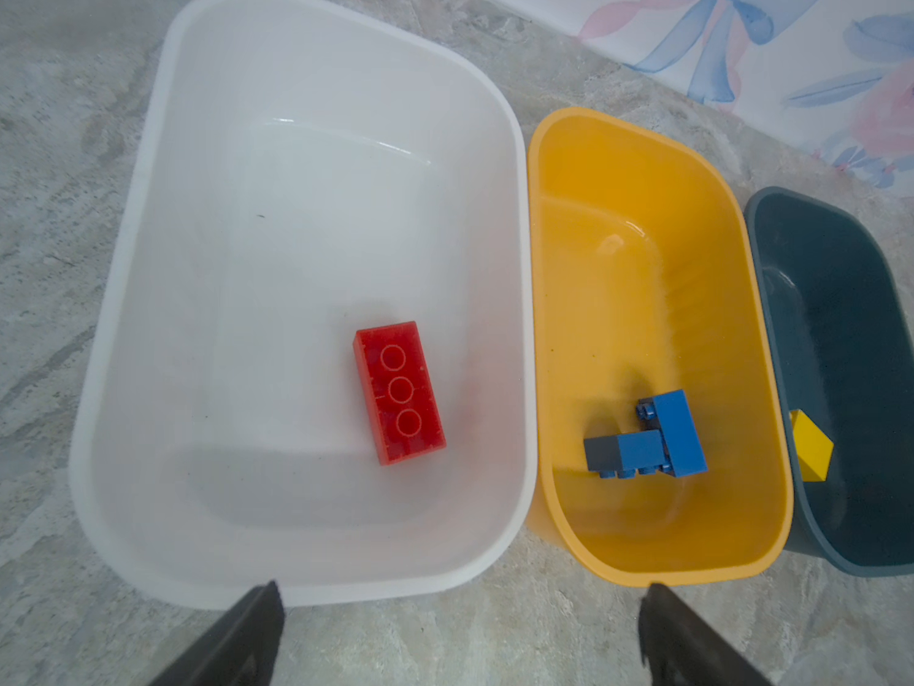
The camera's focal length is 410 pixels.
Is the smooth yellow-orange plastic tub seen at x=647, y=295 most distant from the left or right edge of the photo?
left
If an outpainting tool extended the scene outward past the yellow cube brick seen at x=814, y=446, away from the long glossy red plastic brick seen at x=389, y=354, which border would grow, right or left?
right
